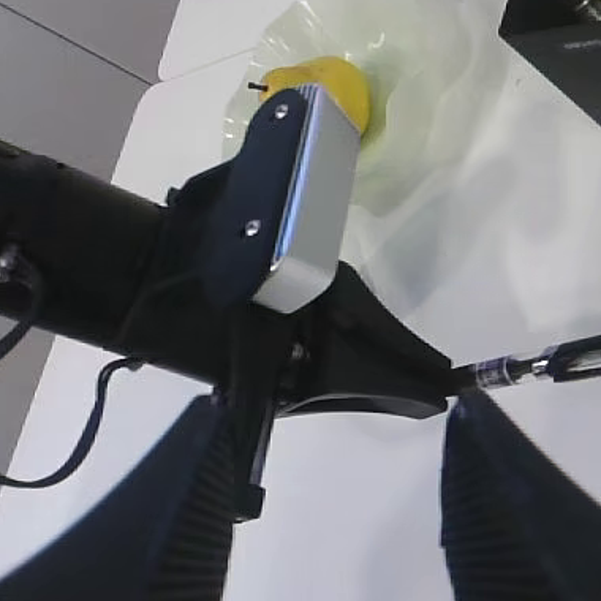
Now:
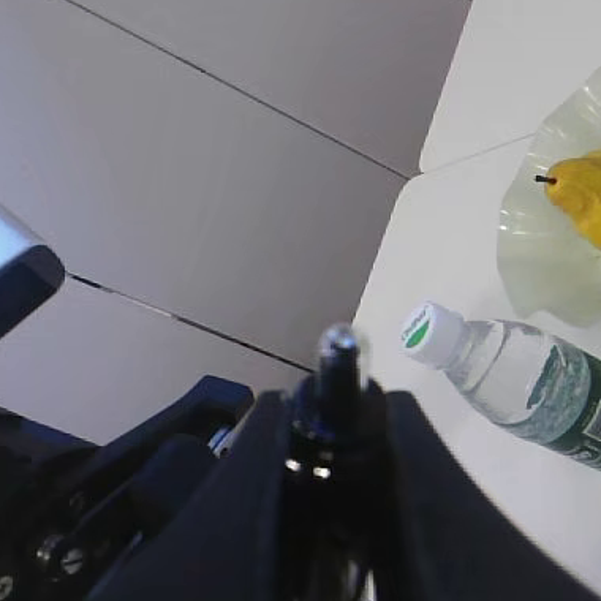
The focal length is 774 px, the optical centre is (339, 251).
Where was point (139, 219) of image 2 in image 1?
out of view
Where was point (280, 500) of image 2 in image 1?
on the gripper
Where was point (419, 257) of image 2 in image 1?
[157, 167]
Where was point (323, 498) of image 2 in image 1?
moved
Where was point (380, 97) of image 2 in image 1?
[122, 1]
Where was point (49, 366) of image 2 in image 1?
out of view
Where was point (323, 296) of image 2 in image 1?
hidden
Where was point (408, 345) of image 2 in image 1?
hidden
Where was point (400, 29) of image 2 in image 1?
out of view
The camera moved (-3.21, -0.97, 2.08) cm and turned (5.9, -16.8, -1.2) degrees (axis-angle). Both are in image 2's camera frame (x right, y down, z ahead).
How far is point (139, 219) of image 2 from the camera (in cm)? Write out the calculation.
In image 1: out of view, so can't triangulate
Estimated depth ≈ 129.6 cm
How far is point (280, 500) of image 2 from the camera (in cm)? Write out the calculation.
In image 1: it moves with the camera, so can't triangulate
Estimated depth ≈ 8.8 cm
